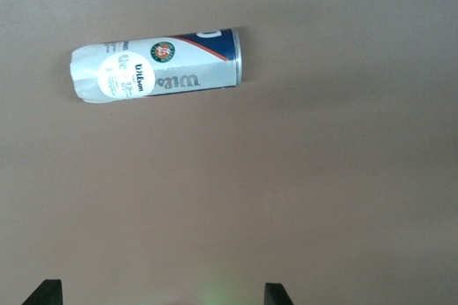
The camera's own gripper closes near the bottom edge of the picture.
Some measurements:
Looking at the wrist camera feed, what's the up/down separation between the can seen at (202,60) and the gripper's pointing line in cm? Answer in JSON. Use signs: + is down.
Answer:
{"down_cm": -17.6}
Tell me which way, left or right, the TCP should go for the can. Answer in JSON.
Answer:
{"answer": "right"}
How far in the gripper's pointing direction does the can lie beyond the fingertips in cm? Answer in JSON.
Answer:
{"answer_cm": 26.8}
